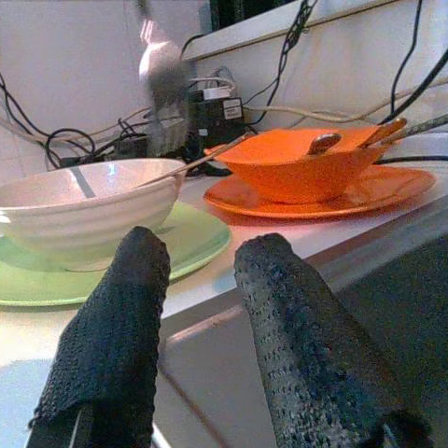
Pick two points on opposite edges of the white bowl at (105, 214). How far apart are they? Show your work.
Real size ≈ 11.9 cm
Edge pixels: (2, 232), (172, 203)
Apparent size = √((172 - 2)² + (232 - 203)²) = 172 px
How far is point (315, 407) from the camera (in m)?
0.058
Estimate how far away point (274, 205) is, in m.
0.374
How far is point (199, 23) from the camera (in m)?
0.853
